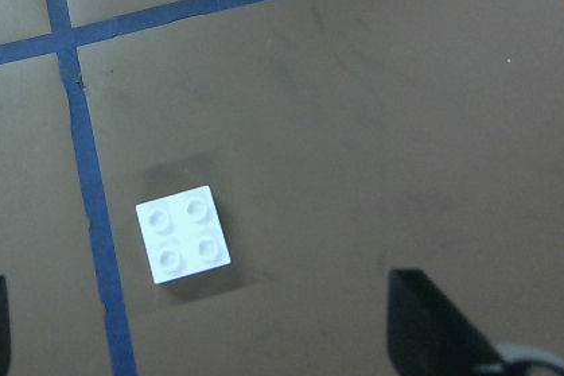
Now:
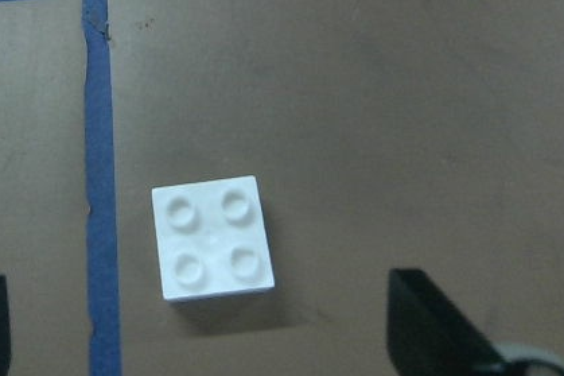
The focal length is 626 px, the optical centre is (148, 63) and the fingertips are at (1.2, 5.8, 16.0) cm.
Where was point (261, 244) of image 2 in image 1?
[218, 234]
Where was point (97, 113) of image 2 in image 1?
[84, 148]
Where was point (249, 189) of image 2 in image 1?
[205, 196]
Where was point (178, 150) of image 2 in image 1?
[149, 169]
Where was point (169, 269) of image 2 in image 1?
[156, 263]
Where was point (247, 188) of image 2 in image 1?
[203, 195]
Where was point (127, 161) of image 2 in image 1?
[112, 182]
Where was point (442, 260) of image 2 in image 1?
[346, 222]
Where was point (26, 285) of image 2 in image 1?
[48, 286]
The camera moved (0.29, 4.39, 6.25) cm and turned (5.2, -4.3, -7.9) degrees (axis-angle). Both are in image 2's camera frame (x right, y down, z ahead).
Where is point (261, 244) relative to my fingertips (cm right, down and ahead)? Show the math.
Match in image 1: (218, 234)
Lens distortion: small
Corrected for the turn = (218, 234) rotated by (-5.2, 4.3, 7.9) degrees = (240, 310)
Disparity in y = 310 - 244 = 66 px
Pixels from centre = 310 - 63 = 247 px
Depth = (focal length * move down - pixels from centre * move ahead) / disparity = (626 * 4.39 - 247 * 6.25) / 66 = (2748.14 - 1543.75) / 66 = 1204.39 / 66 = 18.2 cm
Right of the camera = (x - centre x) * depth / focal length = (261 - 148) * 18.2 / 626 = 3.3 cm
Down from the camera = (y - centre y) * depth / focal length = (244 - 63) * 18.2 / 626 = 5.3 cm
From the fingertips = (right, down, depth) - fingertips = (3.3, 5.3, 18.2) - (1.2, 5.8, 16.0) = (2.1, -0.5, 2.2) cm
Between the fingers? no
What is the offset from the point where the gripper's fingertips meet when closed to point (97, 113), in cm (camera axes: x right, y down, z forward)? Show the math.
Match in image 1: (84, 148)
Lens distortion: small
Corrected for the turn = (84, 148) rotated by (-5.2, 4.3, 7.9) degrees = (115, 199)
Disparity in y = 199 - 113 = 86 px
Pixels from centre = 199 - 63 = 136 px
Depth = (focal length * move down - pixels from centre * move ahead) / disparity = (626 * 4.39 - 136 * 6.25) / 86 = (2748.14 - 850) / 86 = 1898.14 / 86 = 22.1 cm
Right of the camera = (x - centre x) * depth / focal length = (97 - 148) * 22.1 / 626 = -1.8 cm
Down from the camera = (y - centre y) * depth / focal length = (113 - 63) * 22.1 / 626 = 1.8 cm
From the fingertips = (right, down, depth) - fingertips = (-1.8, 1.8, 22.1) - (1.2, 5.8, 16.0) = (-3.0, -4.0, 6.1) cm
Between the fingers? no
